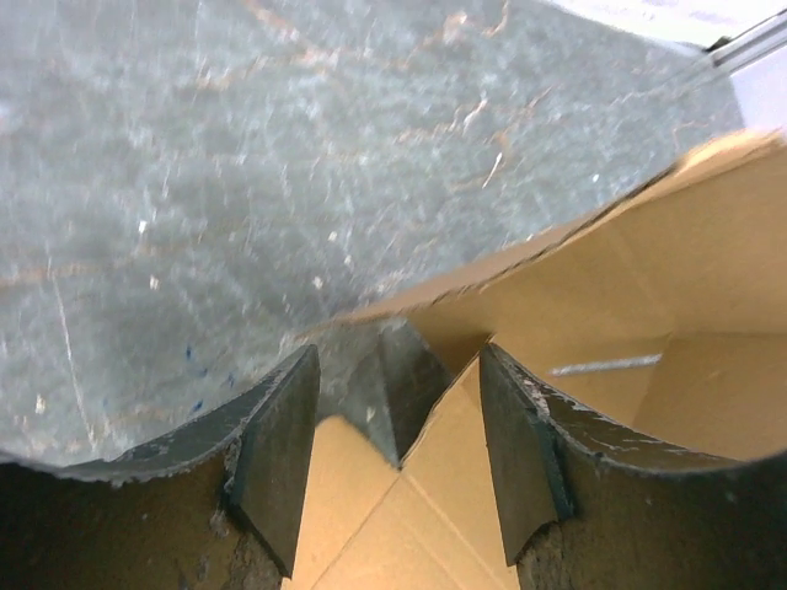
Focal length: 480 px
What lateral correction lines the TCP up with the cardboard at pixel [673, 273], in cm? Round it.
The lateral offset of the cardboard at pixel [673, 273] from the gripper fingertips is 9 cm right.
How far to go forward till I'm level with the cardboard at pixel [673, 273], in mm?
Along the tool axis, the cardboard at pixel [673, 273] sits beyond the tool tip by 25 mm.
